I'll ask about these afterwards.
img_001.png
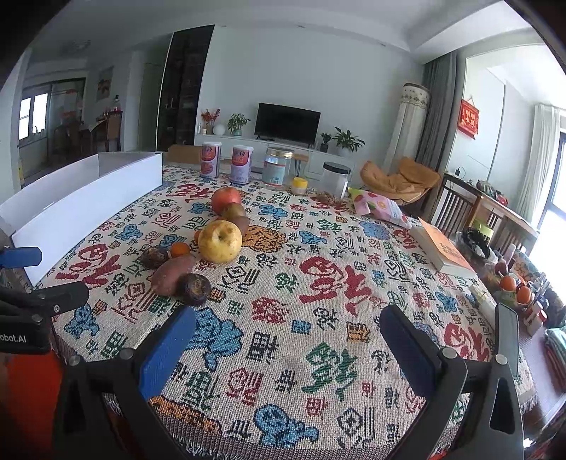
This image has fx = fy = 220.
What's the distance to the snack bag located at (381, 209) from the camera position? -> ~58.2 centimeters
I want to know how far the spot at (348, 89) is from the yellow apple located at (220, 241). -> ~303.9 centimeters
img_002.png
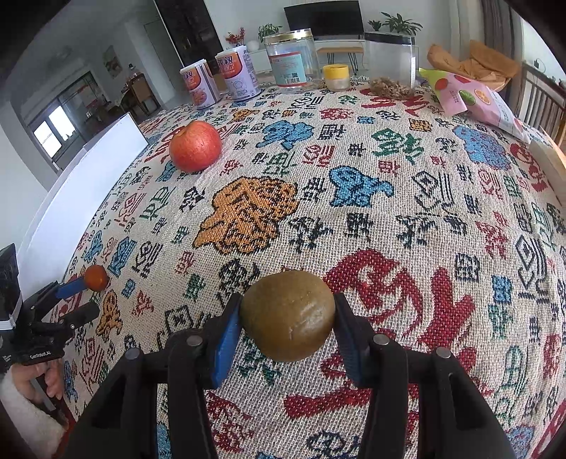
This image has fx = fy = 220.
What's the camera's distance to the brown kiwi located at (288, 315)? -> ~9.0 centimeters
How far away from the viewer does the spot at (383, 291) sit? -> ~12.6 centimeters
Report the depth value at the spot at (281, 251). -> ~15.9 centimeters
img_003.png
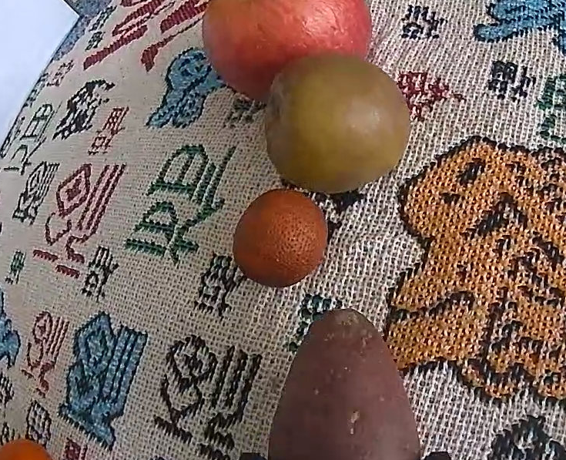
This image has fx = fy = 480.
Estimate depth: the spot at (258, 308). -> ~16.2 centimeters
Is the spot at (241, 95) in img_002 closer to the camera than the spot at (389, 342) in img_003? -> nope
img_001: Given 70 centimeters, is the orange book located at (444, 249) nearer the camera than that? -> yep
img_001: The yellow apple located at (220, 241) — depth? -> ~29.8 centimeters
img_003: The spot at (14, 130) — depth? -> ~32.1 centimeters
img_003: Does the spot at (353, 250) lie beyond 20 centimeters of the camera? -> nope
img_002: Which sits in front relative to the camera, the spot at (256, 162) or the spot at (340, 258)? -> the spot at (340, 258)
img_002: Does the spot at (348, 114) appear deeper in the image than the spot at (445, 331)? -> yep
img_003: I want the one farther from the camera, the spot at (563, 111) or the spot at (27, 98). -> the spot at (27, 98)
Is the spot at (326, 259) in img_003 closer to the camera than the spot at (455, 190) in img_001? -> yep
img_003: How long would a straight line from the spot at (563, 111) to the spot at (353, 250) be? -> ~9.5 centimeters
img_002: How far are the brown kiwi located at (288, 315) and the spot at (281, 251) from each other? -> ~7.4 centimeters
